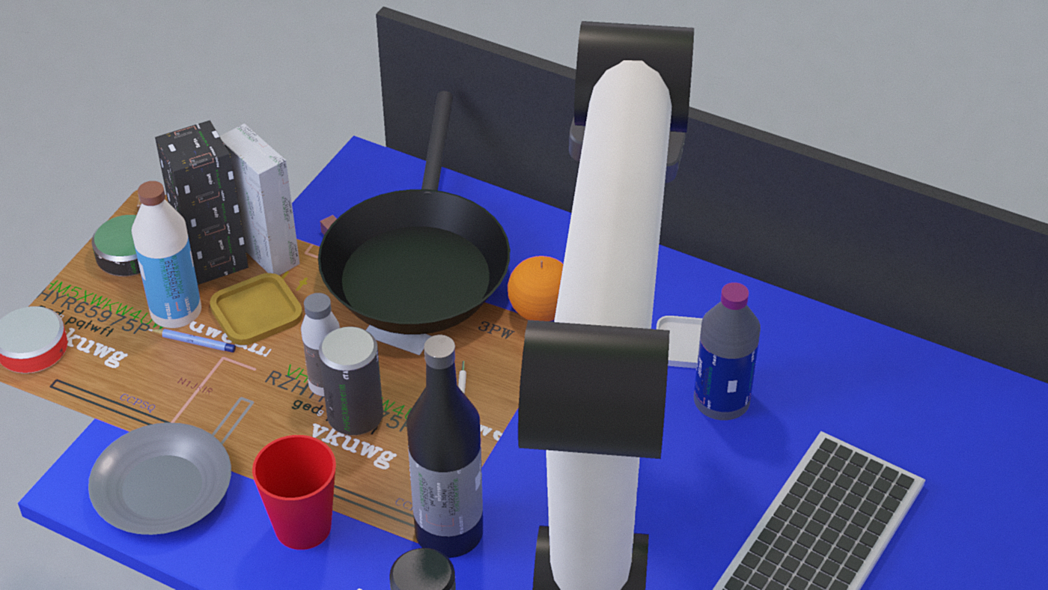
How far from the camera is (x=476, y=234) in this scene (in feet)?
7.28

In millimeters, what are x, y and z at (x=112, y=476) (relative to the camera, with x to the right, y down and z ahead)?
(-465, 205, 1953)

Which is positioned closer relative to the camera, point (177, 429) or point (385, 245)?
point (177, 429)

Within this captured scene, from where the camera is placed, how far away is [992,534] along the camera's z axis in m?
1.91

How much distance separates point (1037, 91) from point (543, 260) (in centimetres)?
194.7

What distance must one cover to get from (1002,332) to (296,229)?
91.1cm

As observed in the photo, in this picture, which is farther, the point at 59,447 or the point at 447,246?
the point at 59,447

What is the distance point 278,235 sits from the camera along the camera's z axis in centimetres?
214.6

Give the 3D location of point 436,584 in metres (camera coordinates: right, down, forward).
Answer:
(-0.087, 0.288, 1.718)

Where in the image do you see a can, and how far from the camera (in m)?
(351, 380), 1.934 m

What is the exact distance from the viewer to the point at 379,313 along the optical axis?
2.14 metres

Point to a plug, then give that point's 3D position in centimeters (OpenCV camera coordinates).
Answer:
[462,377], at (-7.3, 9.9, 205.9)

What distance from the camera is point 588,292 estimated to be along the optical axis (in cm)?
133.6

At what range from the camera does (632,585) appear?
63.97 inches

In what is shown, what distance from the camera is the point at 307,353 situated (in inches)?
78.96

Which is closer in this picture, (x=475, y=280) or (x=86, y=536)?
(x=86, y=536)

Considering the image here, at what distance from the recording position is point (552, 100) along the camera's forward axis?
228.9 centimetres

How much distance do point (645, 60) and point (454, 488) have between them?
0.50 m

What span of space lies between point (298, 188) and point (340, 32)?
51.3cm
